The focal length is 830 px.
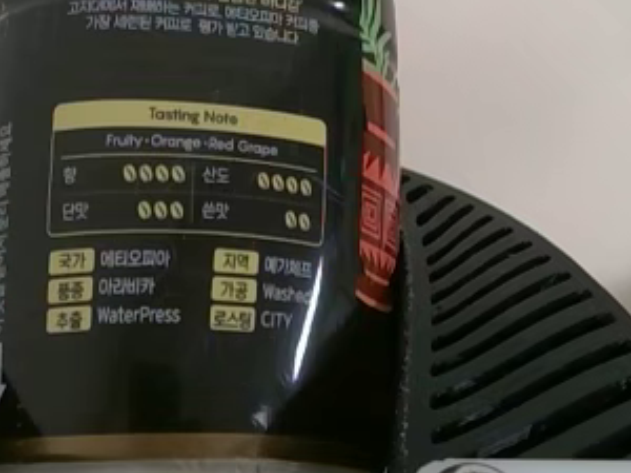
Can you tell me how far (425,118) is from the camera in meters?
0.218

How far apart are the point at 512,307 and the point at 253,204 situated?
0.101 ft

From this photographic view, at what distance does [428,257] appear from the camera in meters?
0.103

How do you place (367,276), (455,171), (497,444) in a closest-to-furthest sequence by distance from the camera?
(497,444) → (367,276) → (455,171)

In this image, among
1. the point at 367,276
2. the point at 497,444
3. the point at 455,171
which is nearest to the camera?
the point at 497,444

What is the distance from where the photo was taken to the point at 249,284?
0.089 m

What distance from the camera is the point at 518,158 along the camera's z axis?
0.218 m

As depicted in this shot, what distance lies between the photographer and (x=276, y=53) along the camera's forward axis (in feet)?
0.312

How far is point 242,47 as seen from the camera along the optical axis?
93 mm

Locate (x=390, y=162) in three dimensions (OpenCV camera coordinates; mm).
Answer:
(9, -9, 105)

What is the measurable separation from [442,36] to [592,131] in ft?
0.151

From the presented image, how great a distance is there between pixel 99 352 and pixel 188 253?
0.045ft

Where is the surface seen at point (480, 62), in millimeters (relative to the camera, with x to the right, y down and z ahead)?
(44, -47, 224)

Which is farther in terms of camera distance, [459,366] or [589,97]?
[589,97]

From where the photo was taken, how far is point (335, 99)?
98 mm

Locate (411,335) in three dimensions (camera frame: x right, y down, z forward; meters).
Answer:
(0.010, 0.011, 0.091)

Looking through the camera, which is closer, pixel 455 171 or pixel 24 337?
pixel 24 337

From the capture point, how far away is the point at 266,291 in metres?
0.090

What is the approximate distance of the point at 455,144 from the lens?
0.217 m

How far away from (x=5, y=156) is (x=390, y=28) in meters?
0.052

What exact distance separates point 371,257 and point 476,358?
18mm

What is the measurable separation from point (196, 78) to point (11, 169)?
2.3 centimetres

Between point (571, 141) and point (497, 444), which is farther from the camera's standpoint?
point (571, 141)
